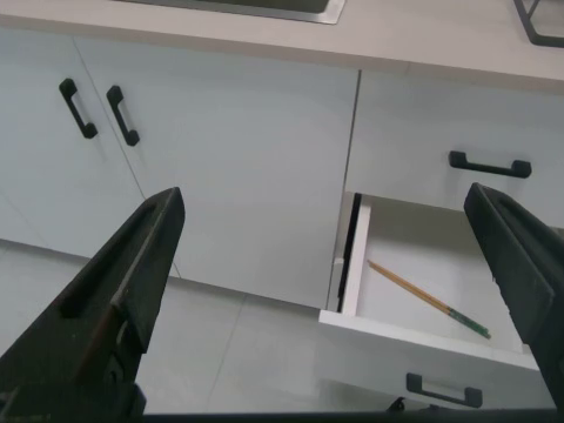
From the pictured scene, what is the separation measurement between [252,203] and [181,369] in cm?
54.5

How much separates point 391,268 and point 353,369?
0.757 ft

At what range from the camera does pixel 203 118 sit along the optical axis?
568 millimetres

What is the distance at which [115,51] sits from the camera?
515mm

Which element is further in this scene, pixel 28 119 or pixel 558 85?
pixel 28 119

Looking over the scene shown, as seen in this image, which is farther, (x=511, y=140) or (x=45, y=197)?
(x=45, y=197)

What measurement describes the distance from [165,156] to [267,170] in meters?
0.18

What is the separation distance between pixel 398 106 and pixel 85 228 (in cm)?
76.7

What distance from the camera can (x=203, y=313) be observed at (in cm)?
107.4

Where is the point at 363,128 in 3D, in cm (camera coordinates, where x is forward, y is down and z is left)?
(51.3, -11.2, -10.9)

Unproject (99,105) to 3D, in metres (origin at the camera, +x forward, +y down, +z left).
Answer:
(0.599, -0.163, 0.279)

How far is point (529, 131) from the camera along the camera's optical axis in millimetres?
452

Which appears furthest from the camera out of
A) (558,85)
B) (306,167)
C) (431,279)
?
(431,279)

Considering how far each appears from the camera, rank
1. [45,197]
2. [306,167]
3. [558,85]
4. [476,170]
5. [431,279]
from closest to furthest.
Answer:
[558,85] < [476,170] < [306,167] < [431,279] < [45,197]

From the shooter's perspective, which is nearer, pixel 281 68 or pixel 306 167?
pixel 281 68

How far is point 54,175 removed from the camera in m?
0.78

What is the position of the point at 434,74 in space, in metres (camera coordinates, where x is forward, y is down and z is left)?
(0.415, -0.150, -0.166)

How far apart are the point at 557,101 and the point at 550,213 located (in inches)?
7.71

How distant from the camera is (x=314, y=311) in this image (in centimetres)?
106.9

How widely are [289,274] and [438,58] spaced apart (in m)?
0.55

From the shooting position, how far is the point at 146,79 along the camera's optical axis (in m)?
0.54

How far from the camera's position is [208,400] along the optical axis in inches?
36.99

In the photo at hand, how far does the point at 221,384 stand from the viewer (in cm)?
96.1
